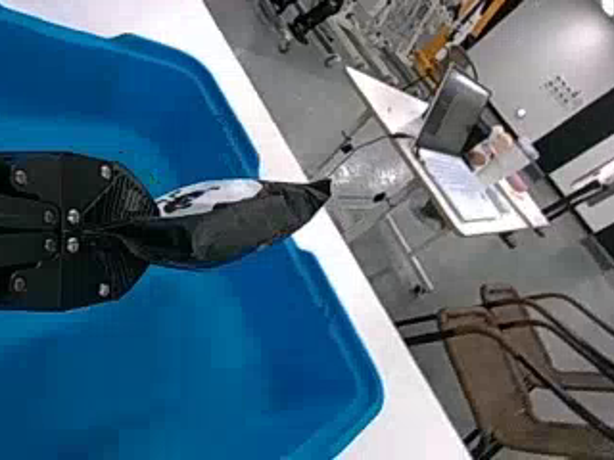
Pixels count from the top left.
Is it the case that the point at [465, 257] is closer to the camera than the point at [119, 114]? No.
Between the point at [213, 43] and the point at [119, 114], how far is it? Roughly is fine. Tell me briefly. 282 millimetres
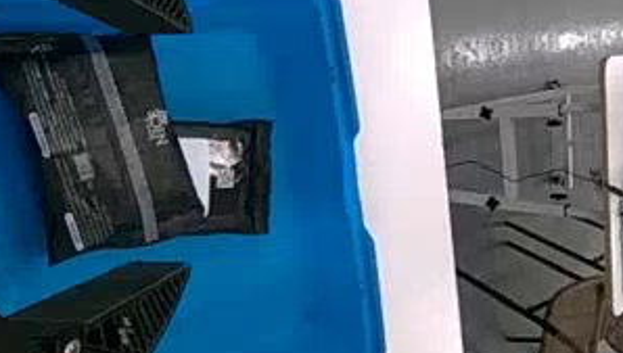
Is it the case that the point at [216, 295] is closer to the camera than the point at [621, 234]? Yes.
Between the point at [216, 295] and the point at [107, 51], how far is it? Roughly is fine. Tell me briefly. 199 millimetres
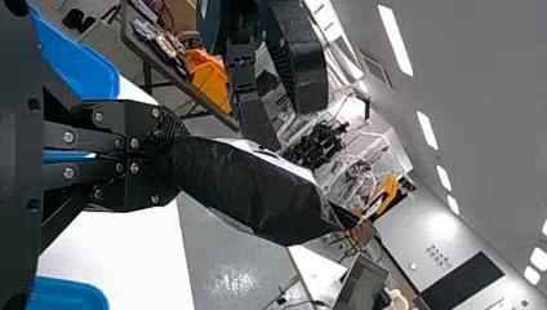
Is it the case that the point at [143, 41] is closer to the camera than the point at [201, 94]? Yes.
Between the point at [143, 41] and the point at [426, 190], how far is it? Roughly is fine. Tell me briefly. 7607 millimetres
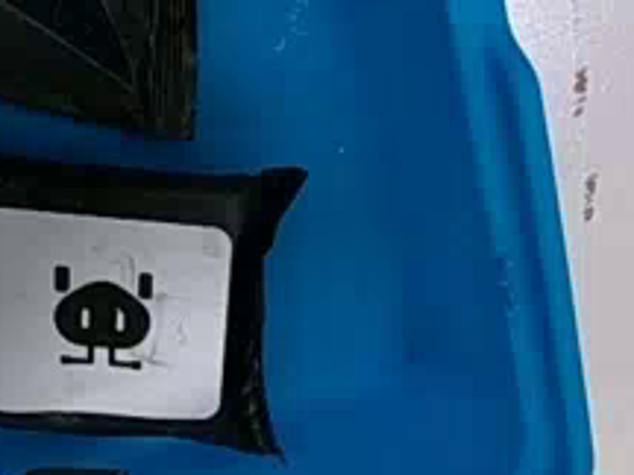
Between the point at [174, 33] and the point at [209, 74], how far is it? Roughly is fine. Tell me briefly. 23 millimetres
